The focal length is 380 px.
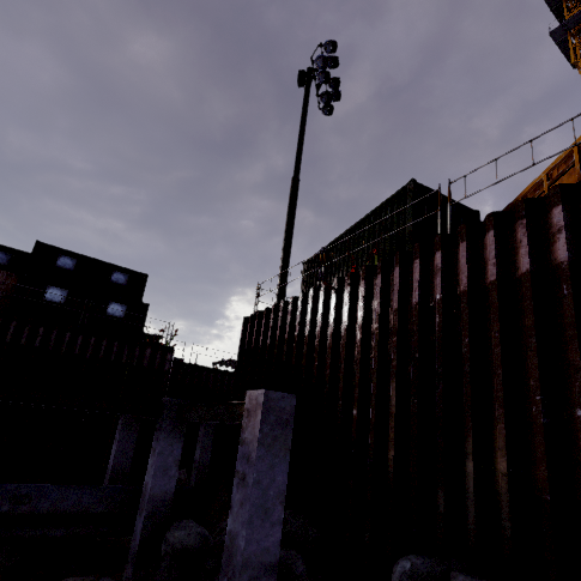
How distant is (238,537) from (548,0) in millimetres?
52836

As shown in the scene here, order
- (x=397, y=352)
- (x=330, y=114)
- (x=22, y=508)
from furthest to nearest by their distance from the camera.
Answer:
1. (x=330, y=114)
2. (x=22, y=508)
3. (x=397, y=352)

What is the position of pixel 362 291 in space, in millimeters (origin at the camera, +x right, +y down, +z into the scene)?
(1623, 58, 8489)

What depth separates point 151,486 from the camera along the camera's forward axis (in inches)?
361

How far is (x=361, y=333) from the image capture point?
8.10m

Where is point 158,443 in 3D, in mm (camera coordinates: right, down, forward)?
(-3285, 3885, 9565)

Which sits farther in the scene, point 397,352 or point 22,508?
point 22,508

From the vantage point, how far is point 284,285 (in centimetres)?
1357

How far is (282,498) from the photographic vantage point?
18.5ft

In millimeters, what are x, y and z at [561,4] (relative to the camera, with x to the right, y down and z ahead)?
(26822, -28069, 38508)

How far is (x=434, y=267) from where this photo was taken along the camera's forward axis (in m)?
7.14

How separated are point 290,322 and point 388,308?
3630mm

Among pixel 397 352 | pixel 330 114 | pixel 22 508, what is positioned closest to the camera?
pixel 397 352

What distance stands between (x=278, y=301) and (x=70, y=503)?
8.14 metres

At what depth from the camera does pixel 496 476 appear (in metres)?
4.99

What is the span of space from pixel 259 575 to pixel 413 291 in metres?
5.31

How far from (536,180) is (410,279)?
337 cm

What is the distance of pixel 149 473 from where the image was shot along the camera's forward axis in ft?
31.2

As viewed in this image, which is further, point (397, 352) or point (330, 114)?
point (330, 114)

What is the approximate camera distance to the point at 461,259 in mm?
6508

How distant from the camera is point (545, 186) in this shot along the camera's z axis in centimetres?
749

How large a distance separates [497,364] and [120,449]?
42.2ft
